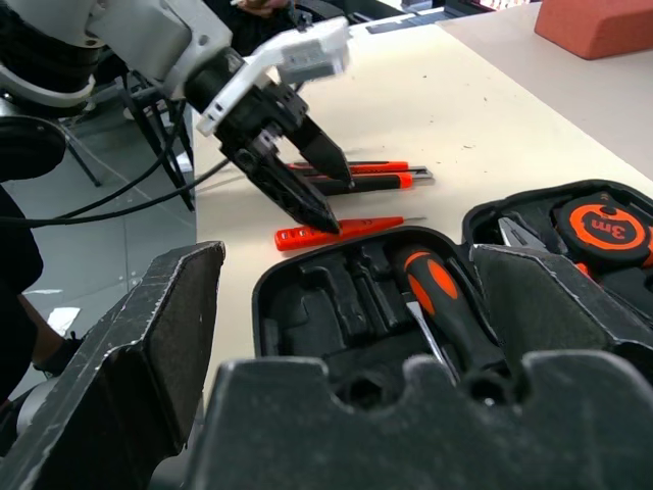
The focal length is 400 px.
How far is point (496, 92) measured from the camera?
444 millimetres

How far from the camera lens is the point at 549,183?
0.33 meters

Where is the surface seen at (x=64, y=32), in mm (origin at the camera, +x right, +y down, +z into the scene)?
(-153, -124, 236)

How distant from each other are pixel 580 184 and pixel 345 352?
205 mm

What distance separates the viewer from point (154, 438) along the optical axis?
64 millimetres

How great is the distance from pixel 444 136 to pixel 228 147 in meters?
0.22

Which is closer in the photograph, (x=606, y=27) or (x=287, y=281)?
(x=287, y=281)

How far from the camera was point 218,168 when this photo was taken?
0.39 m

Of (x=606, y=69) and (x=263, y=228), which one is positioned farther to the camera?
(x=606, y=69)

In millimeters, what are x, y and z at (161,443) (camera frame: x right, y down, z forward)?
(-27, 33, 66)

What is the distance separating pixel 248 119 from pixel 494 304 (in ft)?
0.67

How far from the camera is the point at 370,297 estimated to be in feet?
0.83

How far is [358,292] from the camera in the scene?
0.26 metres

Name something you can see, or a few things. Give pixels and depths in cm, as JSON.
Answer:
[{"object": "black-and-orange screwdriver", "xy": [441, 298], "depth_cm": 23.8}, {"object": "tape measure", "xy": [607, 228], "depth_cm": 25.8}]

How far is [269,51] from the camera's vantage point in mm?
231

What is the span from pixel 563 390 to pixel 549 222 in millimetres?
259

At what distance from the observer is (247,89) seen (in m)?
0.25

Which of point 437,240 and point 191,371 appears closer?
point 191,371
